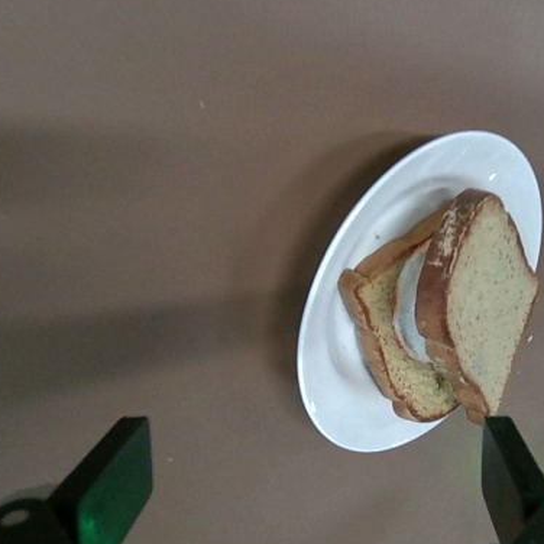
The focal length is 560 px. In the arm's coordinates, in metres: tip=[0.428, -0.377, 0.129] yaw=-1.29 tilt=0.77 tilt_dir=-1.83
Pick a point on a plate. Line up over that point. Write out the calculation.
Plate: at (358, 360)
Spot straight below the gripper: (145, 257)
Gap right in the image ≈ 0.116 m
Gap up in the image ≈ -0.118 m
Image right, in the arm's axes = (cos(yaw), sin(yaw)) = (cos(-1.29), sin(-1.29)) = (0.277, -0.961)
Image up, in the arm's axes = (-sin(yaw), cos(yaw)) = (0.961, 0.277)
Move = gap right × image right + gap up × image up = 0.116 × (0.277, -0.961) + (-0.118) × (0.961, 0.277) = (-0.081, -0.144) m
New position = tip + move = (0.428, -0.377) + (-0.081, -0.144) = (0.347, -0.521) m
Distance to move = √((-0.081)² + (-0.144)²) = 0.165 m
Lined up already (within 0.02 m)? 0.165 ≥ 0.02, so no
